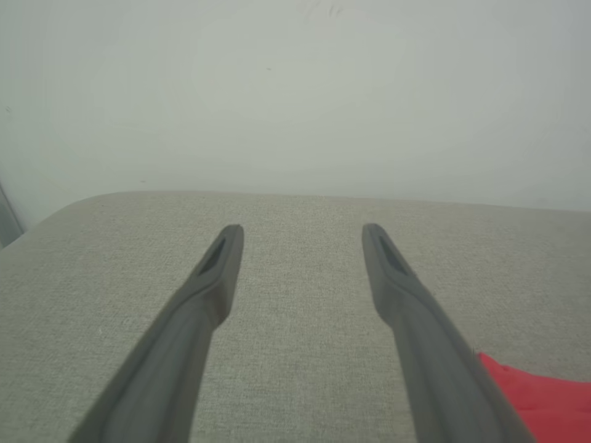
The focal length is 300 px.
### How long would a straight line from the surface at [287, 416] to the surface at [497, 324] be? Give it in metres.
Around 0.183 metres.

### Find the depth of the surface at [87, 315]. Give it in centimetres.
25.9 centimetres.

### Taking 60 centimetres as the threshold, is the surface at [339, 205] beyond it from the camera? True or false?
false

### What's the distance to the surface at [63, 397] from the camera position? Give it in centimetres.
About 20.2 centimetres from the camera.

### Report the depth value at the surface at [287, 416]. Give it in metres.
It's 0.191 metres away.

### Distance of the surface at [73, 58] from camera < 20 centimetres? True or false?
false

